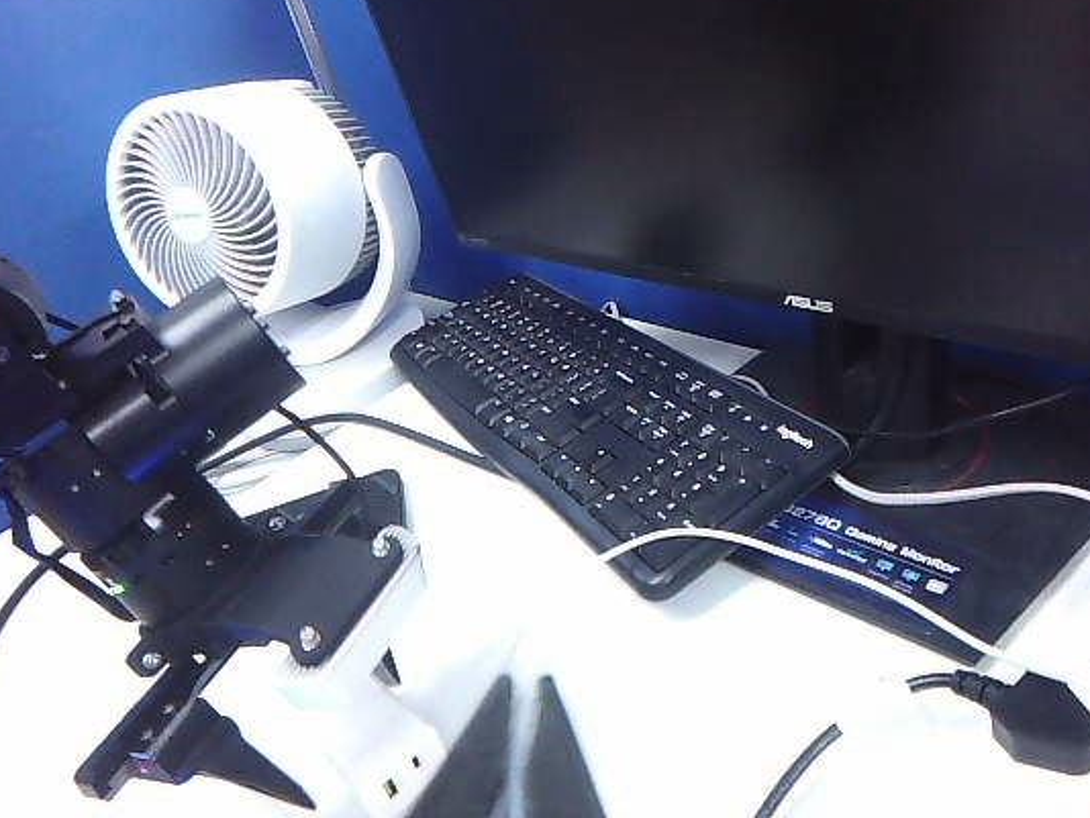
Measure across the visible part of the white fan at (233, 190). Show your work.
Actual size ≈ 26.5 cm
Endpoints: (116, 133), (409, 277)
Size in the image = √((409 − 116)² + (277 − 133)²) = 326 px
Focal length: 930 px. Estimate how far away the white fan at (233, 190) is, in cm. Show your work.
Distance from the camera = focal length × actual size ÷ size in the image = 930 × 26.5 ÷ 326 = 75.6 cm
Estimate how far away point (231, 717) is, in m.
0.391
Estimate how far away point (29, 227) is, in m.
0.754
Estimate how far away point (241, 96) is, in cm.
76.7
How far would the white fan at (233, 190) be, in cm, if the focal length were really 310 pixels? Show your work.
Distance from the camera = focal length × actual size ÷ size in the image = 310 × 26.5 ÷ 326 = 25.2 cm
